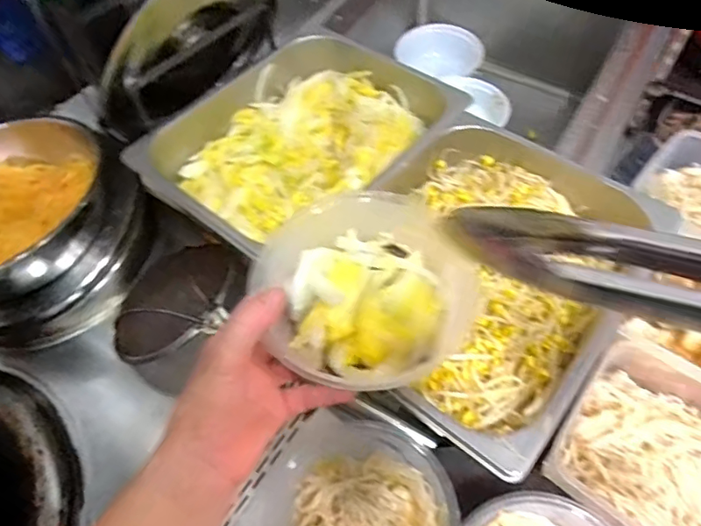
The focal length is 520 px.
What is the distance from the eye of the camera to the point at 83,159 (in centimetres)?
66.2

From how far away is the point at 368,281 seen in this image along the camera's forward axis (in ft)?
1.196

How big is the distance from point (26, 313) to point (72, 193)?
0.515 feet

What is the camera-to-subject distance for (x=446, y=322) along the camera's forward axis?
34.8 centimetres

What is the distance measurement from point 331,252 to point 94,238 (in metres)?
0.384

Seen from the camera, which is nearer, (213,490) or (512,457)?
(213,490)

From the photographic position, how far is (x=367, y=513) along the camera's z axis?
40.0 cm

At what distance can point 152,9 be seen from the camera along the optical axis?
1.610 ft

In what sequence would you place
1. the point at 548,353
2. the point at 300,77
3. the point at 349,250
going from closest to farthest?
1. the point at 349,250
2. the point at 548,353
3. the point at 300,77

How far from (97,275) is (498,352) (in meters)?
0.468

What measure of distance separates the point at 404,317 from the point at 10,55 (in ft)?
2.368

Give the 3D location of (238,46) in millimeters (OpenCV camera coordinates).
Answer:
(-151, -294, 705)

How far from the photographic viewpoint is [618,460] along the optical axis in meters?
0.481

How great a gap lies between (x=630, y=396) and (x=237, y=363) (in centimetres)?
39.1

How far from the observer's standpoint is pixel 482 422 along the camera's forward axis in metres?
0.417

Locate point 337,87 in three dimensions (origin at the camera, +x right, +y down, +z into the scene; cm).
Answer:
(-1.6, -22.6, 66.9)

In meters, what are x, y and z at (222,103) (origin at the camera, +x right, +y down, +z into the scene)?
(-0.157, -0.194, 0.636)

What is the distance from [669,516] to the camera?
0.444m

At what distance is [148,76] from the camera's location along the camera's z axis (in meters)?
0.559

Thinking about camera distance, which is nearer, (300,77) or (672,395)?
(672,395)

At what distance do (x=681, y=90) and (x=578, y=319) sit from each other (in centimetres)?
152.3

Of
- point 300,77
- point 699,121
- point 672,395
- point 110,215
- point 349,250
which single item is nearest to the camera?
point 349,250

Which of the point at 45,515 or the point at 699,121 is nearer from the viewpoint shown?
the point at 45,515
